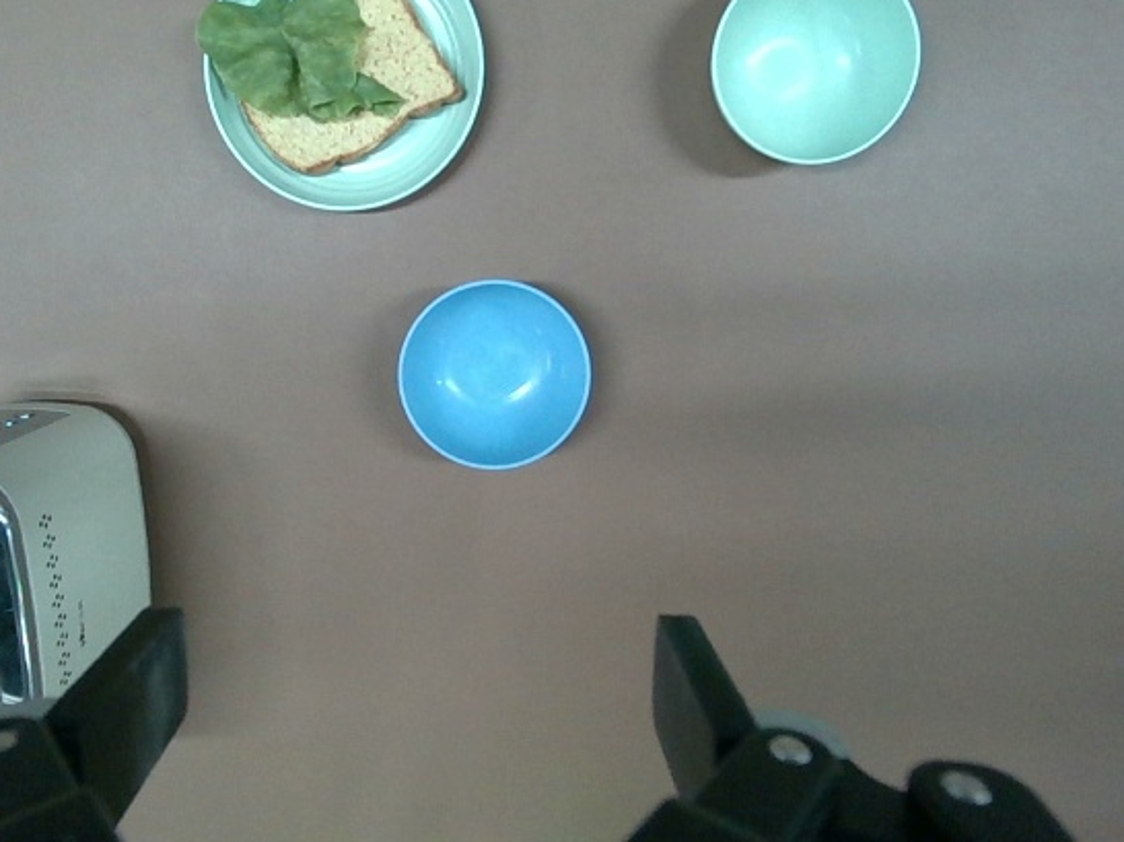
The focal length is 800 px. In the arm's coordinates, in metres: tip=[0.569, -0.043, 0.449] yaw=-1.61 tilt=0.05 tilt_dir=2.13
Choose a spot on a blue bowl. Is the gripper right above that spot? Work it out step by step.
Blue bowl: pixel (495, 373)
Where the gripper would land: (483, 369)
Gap right in the picture: about 0.009 m
Gap up in the picture: about -0.004 m
Picture right, in the arm's axes = (cos(yaw), sin(yaw)) = (cos(-1.61), sin(-1.61)) = (-0.039, -0.999)
Picture up, in the arm's axes = (-sin(yaw), cos(yaw)) = (0.999, -0.039)
Move = gap right * picture right + gap up * picture up = 0.009 * (-0.039, -0.999) + (-0.004) * (0.999, -0.039) = (-0.004, -0.009) m
Goal = tip + move = (0.569, -0.043) + (-0.004, -0.009) = (0.565, -0.052) m
Length of the move = sqrt((-0.004)^2 + (-0.009)^2) = 0.010 m
Lined up (within 0.02 m)? 0.010 < 0.02, so yes
